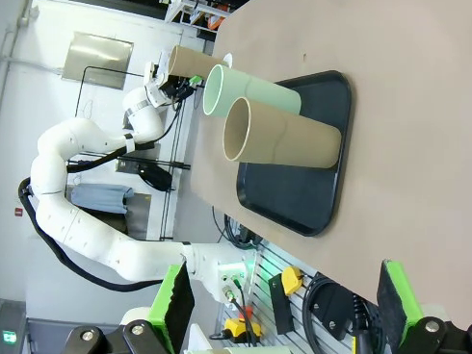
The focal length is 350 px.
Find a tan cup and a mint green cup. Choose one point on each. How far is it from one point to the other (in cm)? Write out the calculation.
Tan cup: pixel (264, 135), depth ≈ 42.7 cm
Mint green cup: pixel (228, 85), depth ≈ 52.8 cm
Difference across the image ≈ 10.9 cm
Depth difference = 52.8 − 42.7 = 10.1 cm
Distance = √(difference across the image² + depth difference²) = √(10.9² + 10.1²) = 14.9 cm
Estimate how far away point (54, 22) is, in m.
3.261
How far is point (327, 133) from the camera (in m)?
0.491
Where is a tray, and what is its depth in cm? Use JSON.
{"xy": [292, 195], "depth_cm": 60.6}
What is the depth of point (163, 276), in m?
0.895
